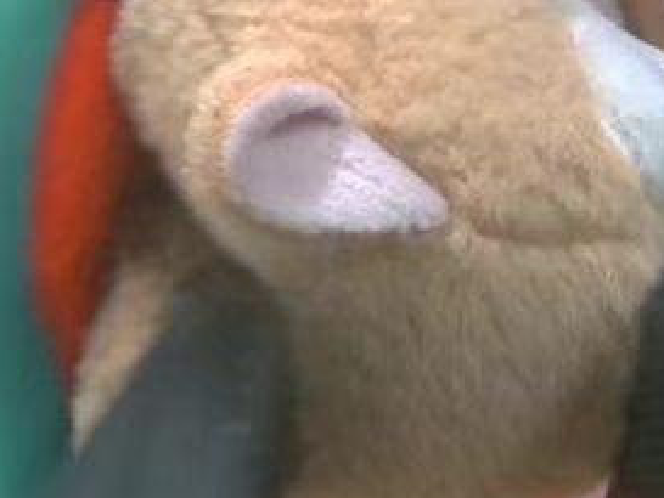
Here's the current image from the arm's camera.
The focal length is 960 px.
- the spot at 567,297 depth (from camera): 3.3 inches
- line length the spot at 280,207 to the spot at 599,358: 1.3 inches
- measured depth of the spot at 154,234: 3.4 inches
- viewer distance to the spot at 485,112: 3.2 inches
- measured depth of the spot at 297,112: 3.1 inches
